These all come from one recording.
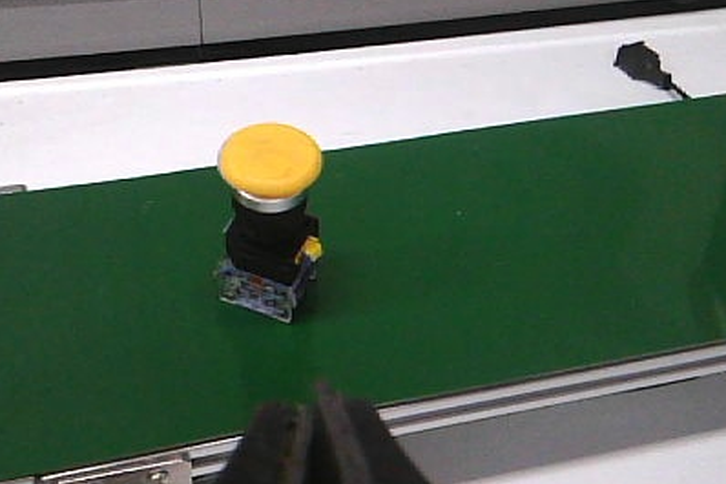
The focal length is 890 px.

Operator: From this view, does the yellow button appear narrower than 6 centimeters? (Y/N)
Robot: Y
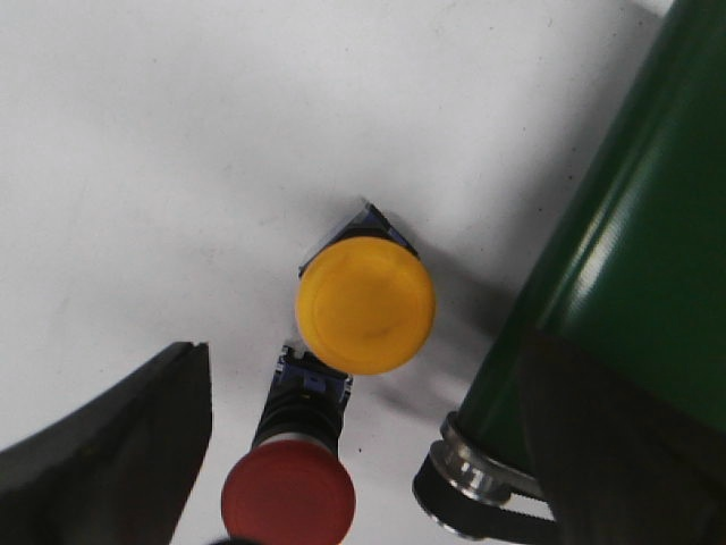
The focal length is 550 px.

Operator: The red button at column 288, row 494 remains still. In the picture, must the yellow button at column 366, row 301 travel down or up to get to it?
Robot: Down
